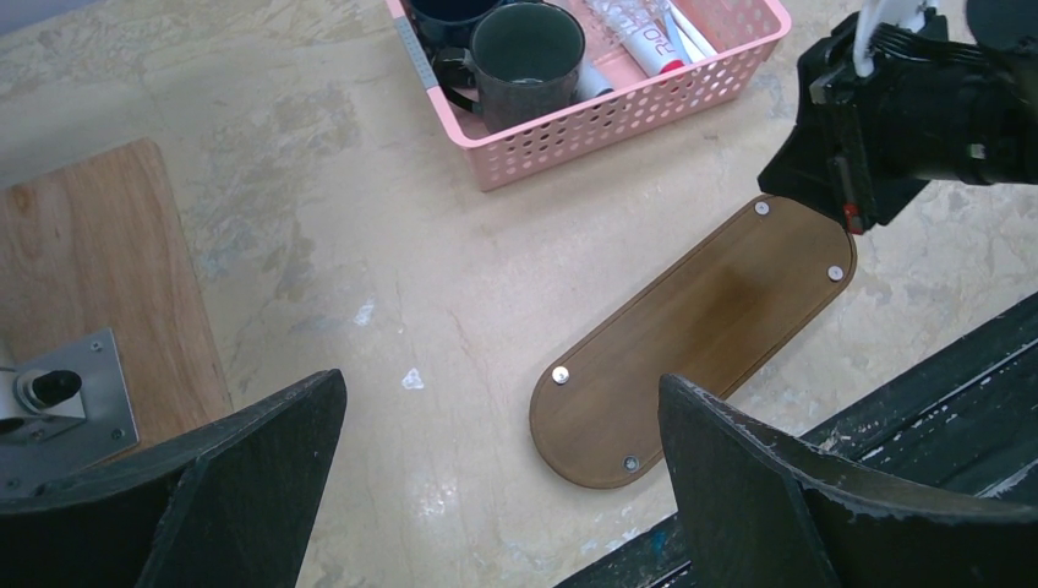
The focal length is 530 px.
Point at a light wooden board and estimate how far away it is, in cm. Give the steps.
Pixel: (719, 312)
Opposite edges: (644, 290), (734, 389)
Size in the image = √((734 - 644)² + (389 - 290)²) = 134 px
Physical size ≈ 9.9 cm
Distance from the camera = focal length · physical size / size in the image = 530 · 9.9 / 134 = 39.2 cm
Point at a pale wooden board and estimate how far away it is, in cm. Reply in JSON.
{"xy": [96, 266], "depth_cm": 43.6}
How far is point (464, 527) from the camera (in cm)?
38.1
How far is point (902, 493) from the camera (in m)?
0.069
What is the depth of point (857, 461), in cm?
39.2
